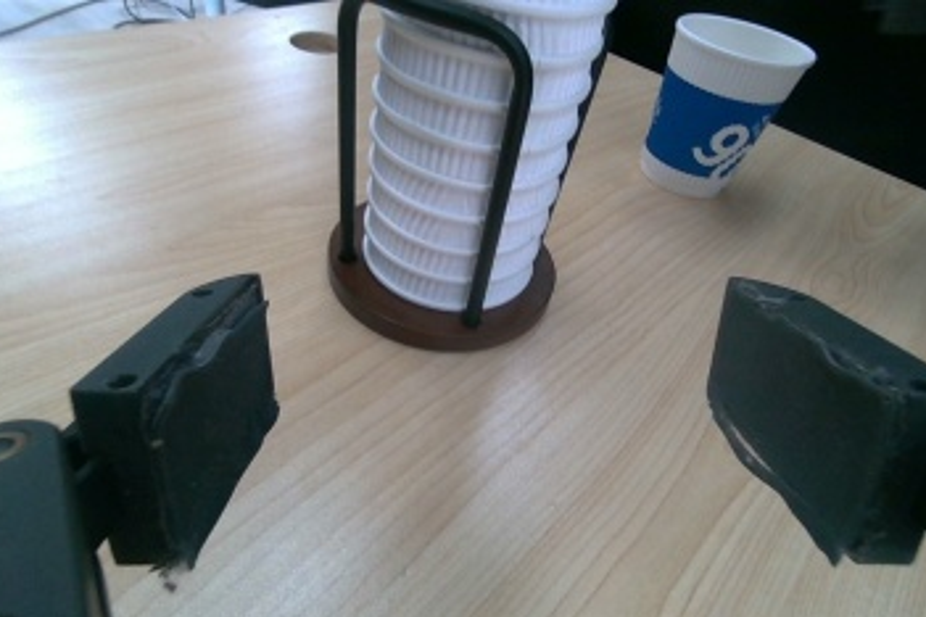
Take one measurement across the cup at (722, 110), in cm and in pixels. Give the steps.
Actual span ≈ 6.6 cm
Endpoints: (660, 93), (769, 123)
Span in the image = √((769 − 660)² + (123 − 93)²) = 113 px
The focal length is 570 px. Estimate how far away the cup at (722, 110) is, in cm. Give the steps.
Distance from the camera = focal length × actual span ÷ span in the image = 570 × 6.6 ÷ 113 = 33.3 cm
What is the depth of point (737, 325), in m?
0.094
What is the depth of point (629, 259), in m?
0.313
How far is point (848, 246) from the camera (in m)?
0.364
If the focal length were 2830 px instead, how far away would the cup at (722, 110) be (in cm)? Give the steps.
Distance from the camera = focal length × actual span ÷ span in the image = 2830 × 6.6 ÷ 113 = 165.3 cm
